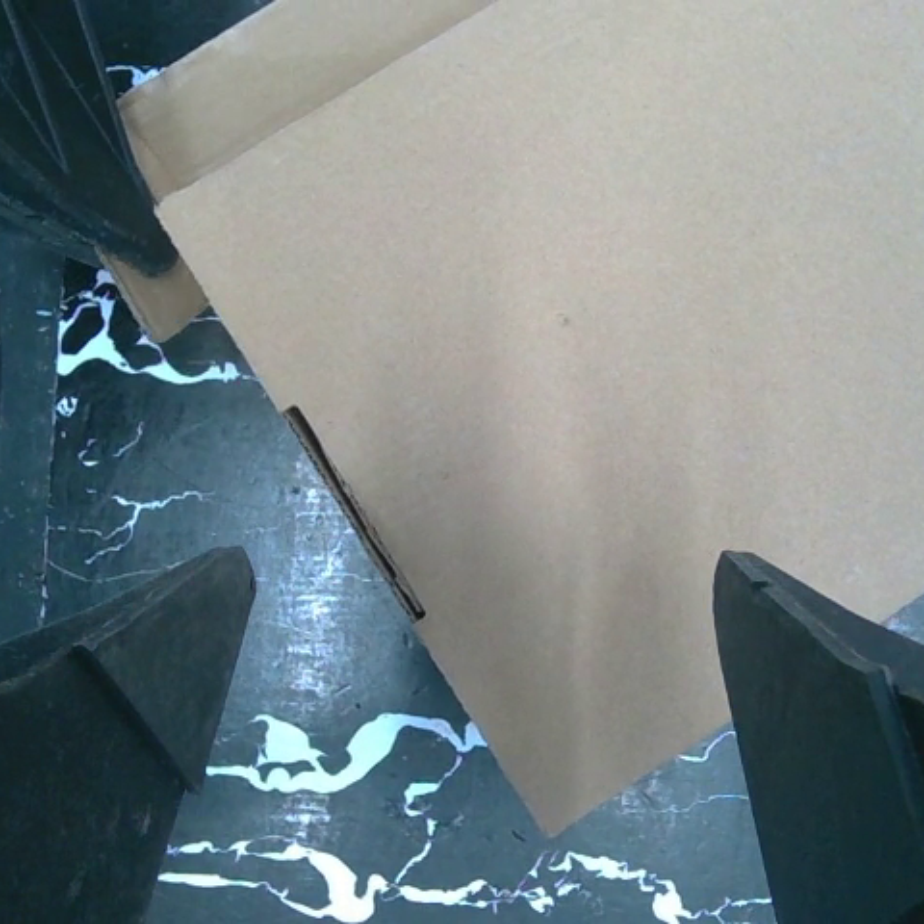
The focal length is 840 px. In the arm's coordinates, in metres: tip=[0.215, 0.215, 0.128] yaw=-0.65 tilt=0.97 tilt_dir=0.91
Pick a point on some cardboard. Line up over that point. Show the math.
Cardboard: pixel (690, 280)
Going straight down, the gripper lands at: (481, 565)
Error right in the image ≈ 0.051 m
Error up in the image ≈ 0.069 m
Image right, in the arm's axes = (cos(yaw), sin(yaw)) = (cos(-0.65), sin(-0.65)) = (0.796, -0.605)
Image up, in the arm's axes = (-sin(yaw), cos(yaw)) = (0.605, 0.796)
Move = error right * image right + error up * image up = 0.051 * (0.796, -0.605) + 0.069 * (0.605, 0.796) = (0.082, 0.024) m
Goal = tip + move = (0.215, 0.215) + (0.082, 0.024) = (0.297, 0.239) m
Length of the move = sqrt(0.082^2 + 0.024^2) = 0.085 m
Lined up already (within 0.02 m)? 0.085 >= 0.02, so no
